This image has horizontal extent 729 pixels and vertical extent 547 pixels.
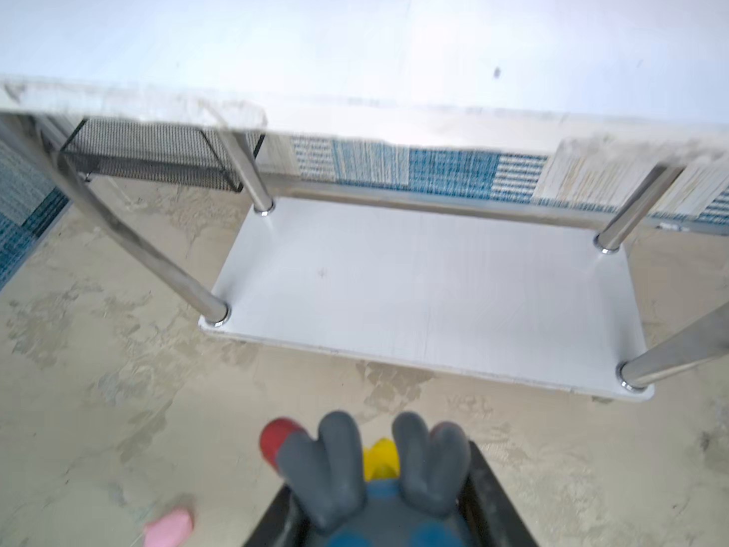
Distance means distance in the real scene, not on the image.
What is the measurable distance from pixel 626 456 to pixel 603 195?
0.36 metres

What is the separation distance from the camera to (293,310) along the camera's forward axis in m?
0.41

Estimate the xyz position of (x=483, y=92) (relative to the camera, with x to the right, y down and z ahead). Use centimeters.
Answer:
(4.5, -6.3, 12.2)

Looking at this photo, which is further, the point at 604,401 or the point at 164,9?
the point at 604,401

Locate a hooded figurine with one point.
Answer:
(383, 529)

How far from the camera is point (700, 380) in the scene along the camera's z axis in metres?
0.38

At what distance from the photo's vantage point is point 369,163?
22.72 inches

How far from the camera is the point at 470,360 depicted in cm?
35.5

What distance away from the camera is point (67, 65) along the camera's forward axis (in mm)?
155

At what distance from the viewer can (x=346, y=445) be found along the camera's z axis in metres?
0.07

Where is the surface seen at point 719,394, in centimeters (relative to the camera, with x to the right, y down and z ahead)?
(42.0, 13.4, 36.5)

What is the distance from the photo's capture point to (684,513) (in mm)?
318

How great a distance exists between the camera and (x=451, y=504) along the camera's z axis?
0.06 m

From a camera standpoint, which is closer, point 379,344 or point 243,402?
point 379,344

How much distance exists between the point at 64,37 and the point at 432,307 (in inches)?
13.41

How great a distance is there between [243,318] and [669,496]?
19.49 inches

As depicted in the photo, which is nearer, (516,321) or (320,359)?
(516,321)

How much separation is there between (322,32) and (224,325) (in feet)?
1.08
